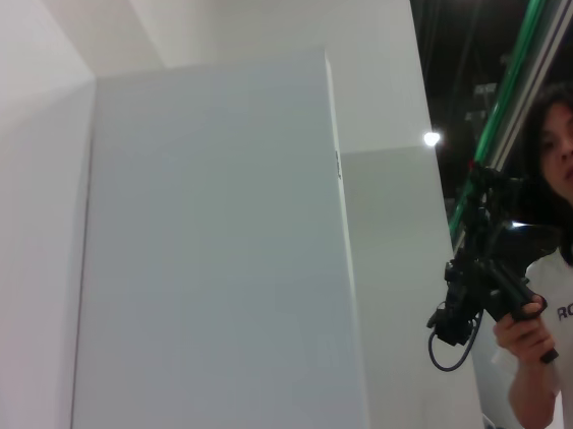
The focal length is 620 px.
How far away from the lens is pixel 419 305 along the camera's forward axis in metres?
1.869

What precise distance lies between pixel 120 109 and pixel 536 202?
858 millimetres

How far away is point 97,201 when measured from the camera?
38.32 inches

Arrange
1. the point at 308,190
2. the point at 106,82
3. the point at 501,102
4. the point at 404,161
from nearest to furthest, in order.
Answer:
the point at 308,190, the point at 106,82, the point at 404,161, the point at 501,102

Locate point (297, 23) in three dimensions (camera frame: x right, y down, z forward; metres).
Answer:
(0.042, -0.716, 2.346)

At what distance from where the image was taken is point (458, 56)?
15.140 feet

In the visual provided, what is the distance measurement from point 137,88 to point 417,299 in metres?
1.151

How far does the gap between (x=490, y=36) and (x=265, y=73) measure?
3.768 metres

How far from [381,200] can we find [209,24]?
923 mm

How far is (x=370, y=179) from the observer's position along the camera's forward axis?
2056 millimetres

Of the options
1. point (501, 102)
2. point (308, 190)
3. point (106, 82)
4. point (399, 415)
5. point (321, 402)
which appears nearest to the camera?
point (321, 402)

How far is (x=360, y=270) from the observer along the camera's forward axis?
1939mm

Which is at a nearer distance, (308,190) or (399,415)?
(308,190)

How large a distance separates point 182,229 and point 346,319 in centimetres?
28.1

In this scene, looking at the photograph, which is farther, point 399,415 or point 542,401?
point 399,415

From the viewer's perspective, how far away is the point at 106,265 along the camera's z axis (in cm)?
92.5

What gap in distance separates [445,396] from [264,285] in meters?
1.082

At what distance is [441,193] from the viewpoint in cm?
200.4

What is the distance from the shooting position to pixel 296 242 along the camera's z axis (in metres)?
0.895

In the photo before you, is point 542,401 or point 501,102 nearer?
point 542,401

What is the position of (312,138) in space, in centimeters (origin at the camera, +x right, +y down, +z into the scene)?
(4.1, -11.8, 96.2)

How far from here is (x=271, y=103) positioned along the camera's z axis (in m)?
0.997

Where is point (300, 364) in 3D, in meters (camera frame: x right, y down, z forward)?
(0.019, 0.201, 0.825)
